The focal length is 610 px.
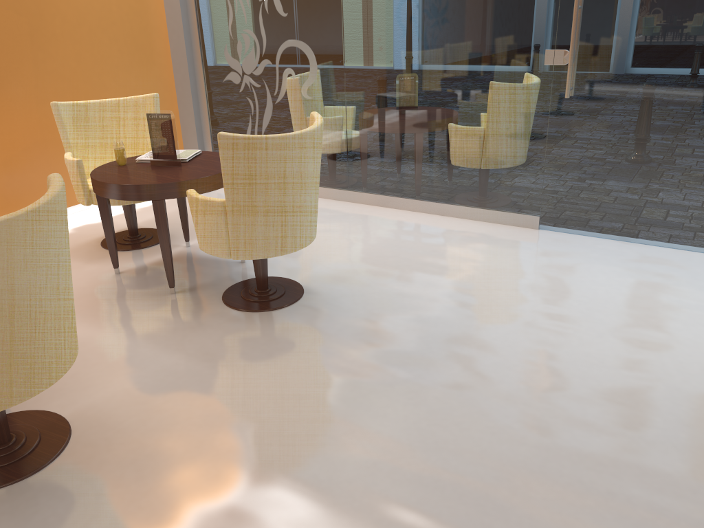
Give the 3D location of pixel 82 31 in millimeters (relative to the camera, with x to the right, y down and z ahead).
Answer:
(-2152, -1855, 4874)

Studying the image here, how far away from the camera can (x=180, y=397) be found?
2.64m

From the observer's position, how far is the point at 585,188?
166 inches

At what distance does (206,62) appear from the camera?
559 cm

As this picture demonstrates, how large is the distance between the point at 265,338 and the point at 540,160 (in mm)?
2410

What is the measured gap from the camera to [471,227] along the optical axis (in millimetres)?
4572

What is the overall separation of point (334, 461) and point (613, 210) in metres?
2.89

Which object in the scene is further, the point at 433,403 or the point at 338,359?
the point at 338,359

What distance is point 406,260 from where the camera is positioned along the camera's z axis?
4007 mm

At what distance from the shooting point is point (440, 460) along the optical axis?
2.22m

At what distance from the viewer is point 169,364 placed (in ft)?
9.48

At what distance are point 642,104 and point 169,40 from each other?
13.3 ft

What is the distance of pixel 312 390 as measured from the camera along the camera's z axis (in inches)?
105

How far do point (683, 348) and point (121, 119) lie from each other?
3.95 m

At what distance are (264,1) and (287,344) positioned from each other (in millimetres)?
3286

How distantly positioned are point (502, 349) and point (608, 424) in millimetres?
649

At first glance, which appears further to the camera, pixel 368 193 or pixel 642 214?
pixel 368 193

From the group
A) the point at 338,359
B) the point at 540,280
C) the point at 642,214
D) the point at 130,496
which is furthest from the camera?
the point at 642,214

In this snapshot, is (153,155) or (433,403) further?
(153,155)

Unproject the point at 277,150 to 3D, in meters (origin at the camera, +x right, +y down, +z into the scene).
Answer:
(-0.36, -0.54, 2.93)

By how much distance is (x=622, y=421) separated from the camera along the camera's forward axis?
7.84 ft

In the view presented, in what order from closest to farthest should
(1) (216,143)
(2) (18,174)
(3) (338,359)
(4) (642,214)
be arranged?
1. (3) (338,359)
2. (4) (642,214)
3. (2) (18,174)
4. (1) (216,143)

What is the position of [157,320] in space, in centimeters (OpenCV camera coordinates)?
(-106, 31, 332)
